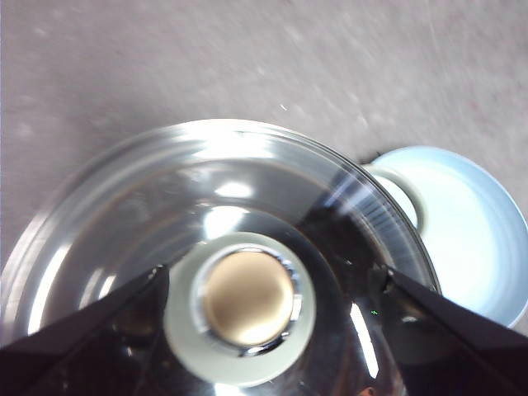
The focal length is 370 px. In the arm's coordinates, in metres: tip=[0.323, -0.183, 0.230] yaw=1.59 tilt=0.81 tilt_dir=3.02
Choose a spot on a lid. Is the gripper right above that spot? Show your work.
Lid: pixel (187, 193)
Spot straight below the gripper: (260, 290)
Offset right in the picture ≈ -0.043 m
Offset up in the picture ≈ 0.085 m
Picture right, in the arm's axes = (cos(yaw), sin(yaw)) = (cos(1.59), sin(1.59)) = (-0.019, 1.000)
Picture up, in the arm's axes = (-sin(yaw), cos(yaw)) = (-1.000, -0.019)
Move = offset right · picture right + offset up · picture up = -0.043 · (-0.019, 1.000) + 0.085 · (-1.000, -0.019) = (-0.084, -0.045) m
New position = tip + move = (0.323, -0.183) + (-0.084, -0.045) = (0.239, -0.228) m
Distance to move = √((-0.084)² + (-0.045)²) = 0.095 m
Lined up (within 0.02 m)? 0.095 ≥ 0.02, so no
